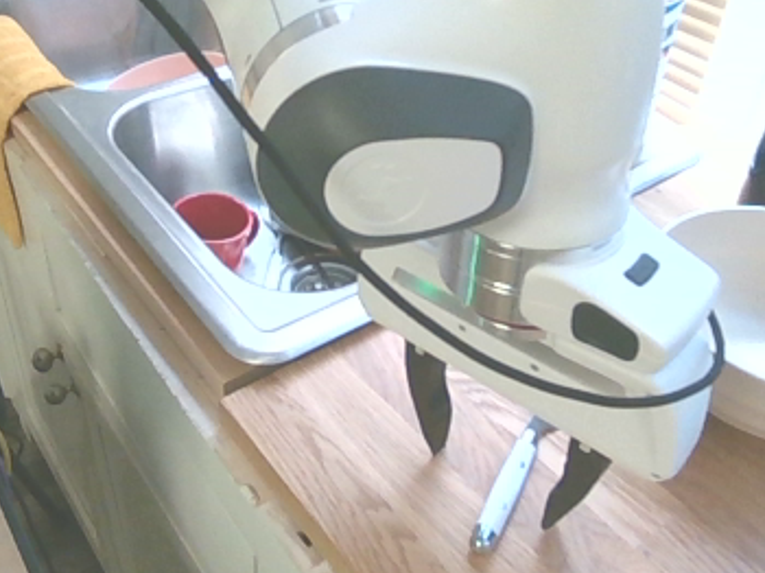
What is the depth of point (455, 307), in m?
0.469
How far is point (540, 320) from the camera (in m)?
0.396
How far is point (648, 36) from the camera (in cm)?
33.4
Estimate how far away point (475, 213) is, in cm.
34.6
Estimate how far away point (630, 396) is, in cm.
40.8
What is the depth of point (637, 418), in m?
0.407
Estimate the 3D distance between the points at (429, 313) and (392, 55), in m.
0.200
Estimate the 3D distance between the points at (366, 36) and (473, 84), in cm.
4.4
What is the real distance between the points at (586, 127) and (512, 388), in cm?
17.2
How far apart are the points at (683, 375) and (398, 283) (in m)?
0.157
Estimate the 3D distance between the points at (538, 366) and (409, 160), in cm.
17.0
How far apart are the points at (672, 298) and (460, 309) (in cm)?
11.5
